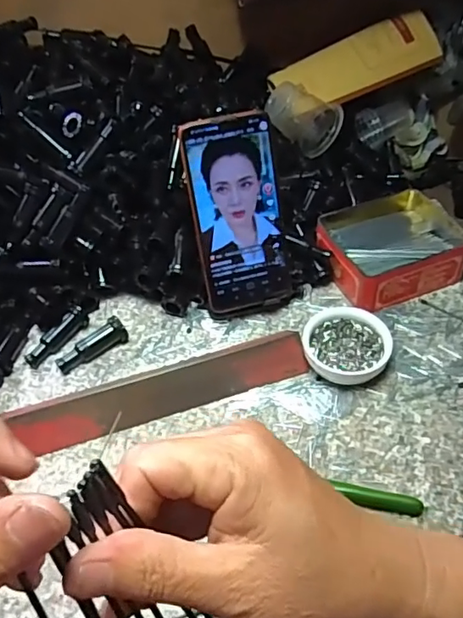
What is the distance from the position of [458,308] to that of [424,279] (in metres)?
0.042

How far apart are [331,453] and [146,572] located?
0.266 metres

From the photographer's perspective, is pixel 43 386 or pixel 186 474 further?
pixel 43 386

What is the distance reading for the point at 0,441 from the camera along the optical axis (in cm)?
16.8

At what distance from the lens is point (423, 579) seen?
0.648 feet

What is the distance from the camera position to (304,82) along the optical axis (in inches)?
25.98

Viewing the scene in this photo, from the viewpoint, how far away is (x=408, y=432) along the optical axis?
0.429 m

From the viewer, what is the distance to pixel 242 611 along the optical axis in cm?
17.8

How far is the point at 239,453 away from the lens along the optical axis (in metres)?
0.189

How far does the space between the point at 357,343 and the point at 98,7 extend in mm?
491

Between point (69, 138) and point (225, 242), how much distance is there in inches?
7.59

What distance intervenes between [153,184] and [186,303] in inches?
4.94

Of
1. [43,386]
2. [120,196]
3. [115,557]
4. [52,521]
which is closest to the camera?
[52,521]

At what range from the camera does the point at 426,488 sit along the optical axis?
39.7cm

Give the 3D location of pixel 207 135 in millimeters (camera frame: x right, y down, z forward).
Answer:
(-20, -143, 444)

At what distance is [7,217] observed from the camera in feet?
1.713

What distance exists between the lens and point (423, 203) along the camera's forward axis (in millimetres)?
570

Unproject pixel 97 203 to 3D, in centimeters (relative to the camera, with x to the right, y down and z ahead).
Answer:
(-13.2, -10.5, 53.5)

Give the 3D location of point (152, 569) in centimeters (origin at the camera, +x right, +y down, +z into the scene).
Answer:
(-2.5, 8.3, 17.6)

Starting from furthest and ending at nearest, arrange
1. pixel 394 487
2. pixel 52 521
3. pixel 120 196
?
pixel 120 196
pixel 394 487
pixel 52 521

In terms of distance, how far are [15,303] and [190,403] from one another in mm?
201

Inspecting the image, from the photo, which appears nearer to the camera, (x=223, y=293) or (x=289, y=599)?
(x=289, y=599)

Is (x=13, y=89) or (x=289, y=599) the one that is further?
(x=13, y=89)
